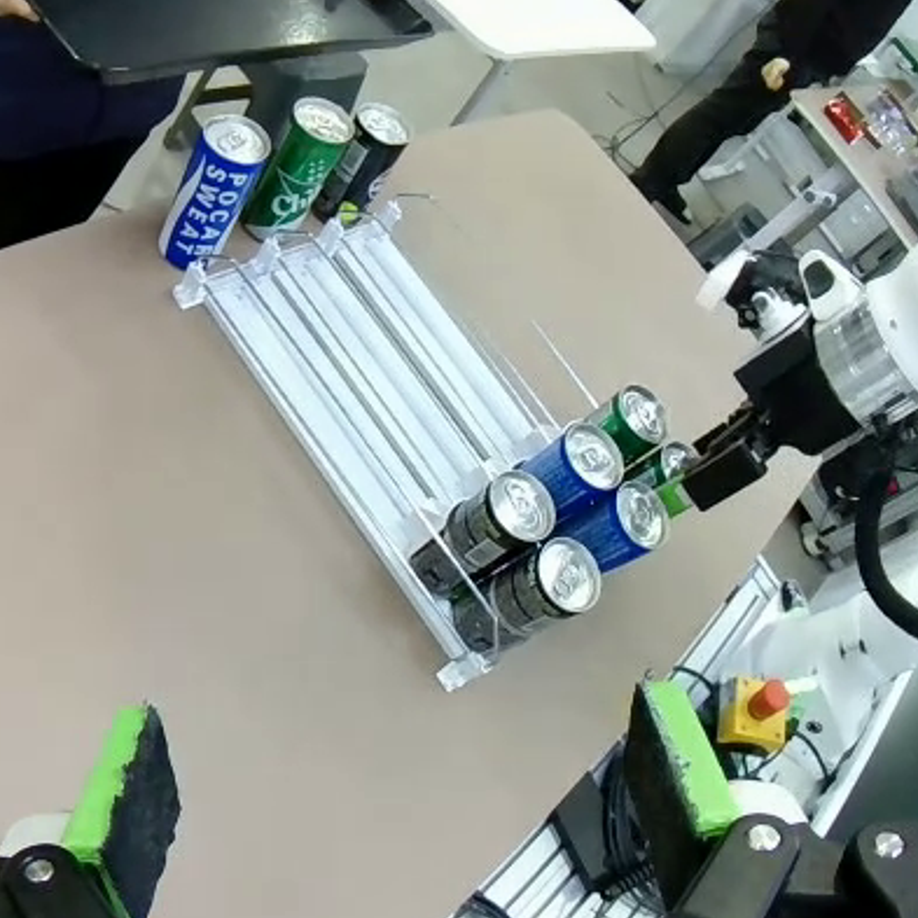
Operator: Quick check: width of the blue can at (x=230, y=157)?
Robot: roughly 5.0 centimeters
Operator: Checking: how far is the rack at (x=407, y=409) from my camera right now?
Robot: About 70.0 centimeters.
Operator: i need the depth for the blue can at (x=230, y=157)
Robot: The blue can at (x=230, y=157) sits about 57.8 centimeters away.
